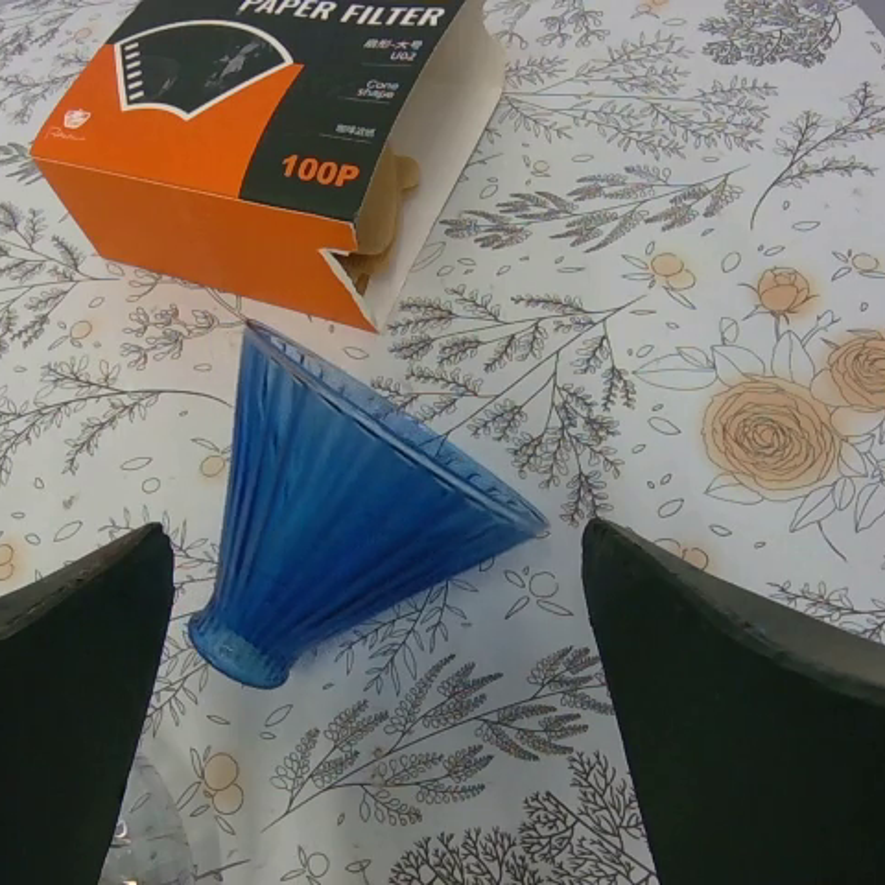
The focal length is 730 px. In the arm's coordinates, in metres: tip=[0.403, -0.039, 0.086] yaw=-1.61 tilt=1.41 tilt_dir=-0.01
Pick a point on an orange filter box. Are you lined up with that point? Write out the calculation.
Orange filter box: pixel (246, 148)
Where the gripper would land if lowered vertically: (398, 600)
Offset right in the picture ≈ -0.043 m
Offset up in the picture ≈ 0.140 m
Picture right, in the arm's axes = (cos(yaw), sin(yaw)) = (cos(-1.61), sin(-1.61)) = (-0.039, -0.999)
Picture up, in the arm's axes = (-sin(yaw), cos(yaw)) = (0.999, -0.039)
Move = offset right × picture right + offset up × picture up = -0.043 × (-0.039, -0.999) + 0.140 × (0.999, -0.039) = (0.142, 0.037) m
Goal = tip + move = (0.403, -0.039) + (0.142, 0.037) = (0.545, -0.002) m
Distance to move = √(0.142² + 0.037²) = 0.147 m
Lined up (within 0.02 m)? 0.147 ≥ 0.02, so no
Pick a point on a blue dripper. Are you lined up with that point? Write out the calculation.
Blue dripper: pixel (338, 507)
Where the gripper would land if lowered vertically: (398, 600)
Offset right in the picture ≈ -0.011 m
Offset up in the picture ≈ 0.015 m
Picture right, in the arm's axes = (cos(yaw), sin(yaw)) = (cos(-1.61), sin(-1.61)) = (-0.039, -0.999)
Picture up, in the arm's axes = (-sin(yaw), cos(yaw)) = (0.999, -0.039)
Move = offset right × picture right + offset up × picture up = -0.011 × (-0.039, -0.999) + 0.015 × (0.999, -0.039) = (0.015, 0.010) m
Goal = tip + move = (0.403, -0.039) + (0.015, 0.010) = (0.418, -0.029) m
Distance to move = √(0.015² + 0.010²) = 0.018 m
Lined up (within 0.02 m)? 0.018 < 0.02, so yes
